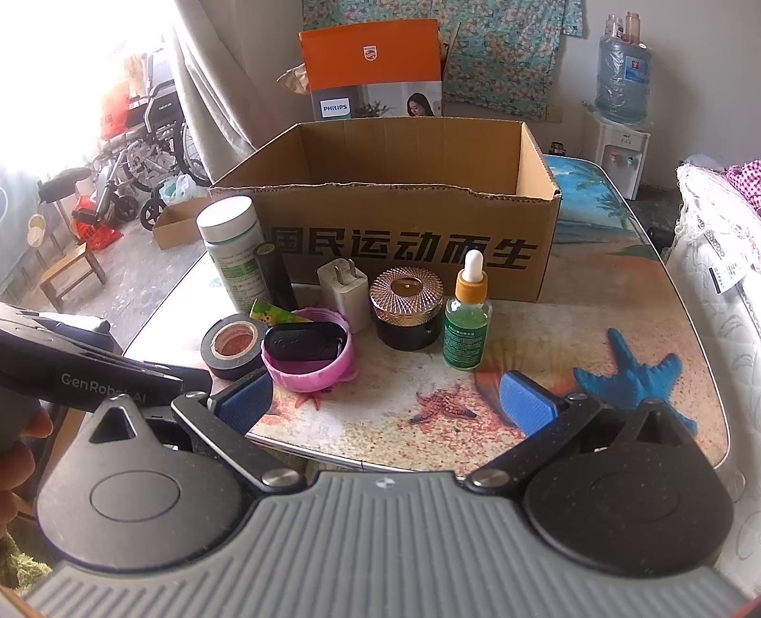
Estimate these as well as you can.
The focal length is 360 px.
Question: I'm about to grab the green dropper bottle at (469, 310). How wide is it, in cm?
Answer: 3.2 centimeters

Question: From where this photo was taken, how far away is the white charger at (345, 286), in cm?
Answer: 28.5 centimeters

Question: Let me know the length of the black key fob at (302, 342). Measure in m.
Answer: 0.066 meters

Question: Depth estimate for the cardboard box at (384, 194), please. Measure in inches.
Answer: 10.6 inches

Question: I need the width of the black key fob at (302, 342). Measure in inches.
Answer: 1.2 inches

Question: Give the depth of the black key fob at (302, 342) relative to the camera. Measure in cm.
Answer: 27.4 centimeters

